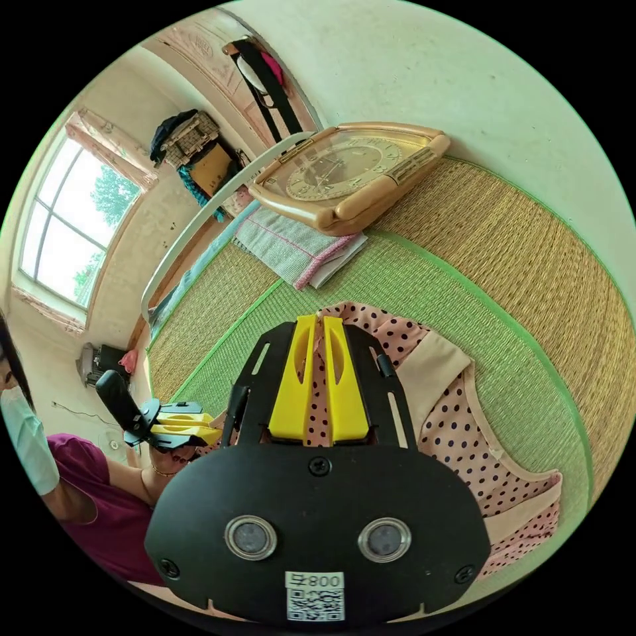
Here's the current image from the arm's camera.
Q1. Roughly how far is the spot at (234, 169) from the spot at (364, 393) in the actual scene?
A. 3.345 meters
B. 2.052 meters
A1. B.

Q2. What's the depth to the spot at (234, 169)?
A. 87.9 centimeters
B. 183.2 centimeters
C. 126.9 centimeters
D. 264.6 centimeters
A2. C.

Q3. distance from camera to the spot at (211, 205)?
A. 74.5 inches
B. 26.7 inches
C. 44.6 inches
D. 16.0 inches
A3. D.

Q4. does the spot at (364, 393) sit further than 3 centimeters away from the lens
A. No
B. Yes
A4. B.

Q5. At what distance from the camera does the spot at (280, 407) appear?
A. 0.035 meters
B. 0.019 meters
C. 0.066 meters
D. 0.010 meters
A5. C.

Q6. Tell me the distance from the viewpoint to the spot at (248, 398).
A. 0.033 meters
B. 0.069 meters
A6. B.

